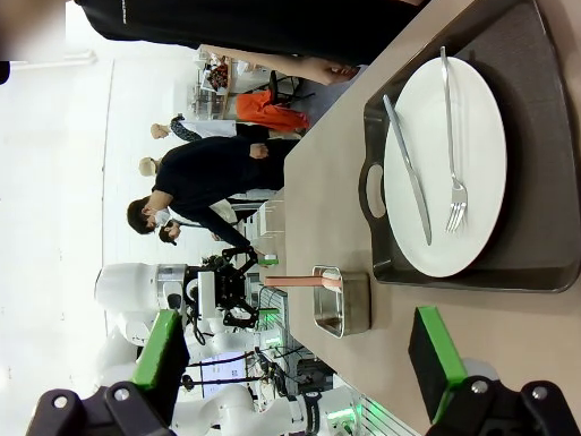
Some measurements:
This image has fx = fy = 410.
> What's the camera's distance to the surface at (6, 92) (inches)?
142.7 inches.
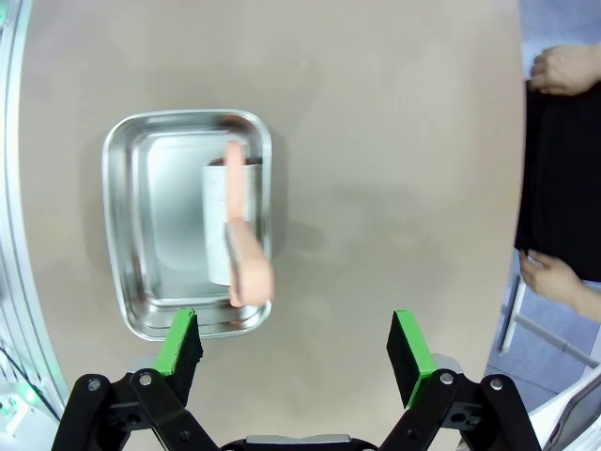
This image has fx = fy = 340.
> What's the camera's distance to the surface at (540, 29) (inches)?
49.9 inches.
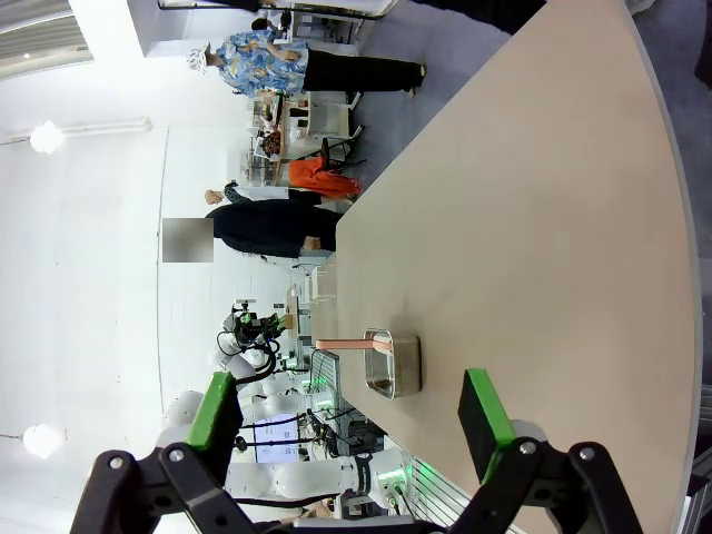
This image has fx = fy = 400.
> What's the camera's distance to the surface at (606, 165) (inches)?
12.1 inches.
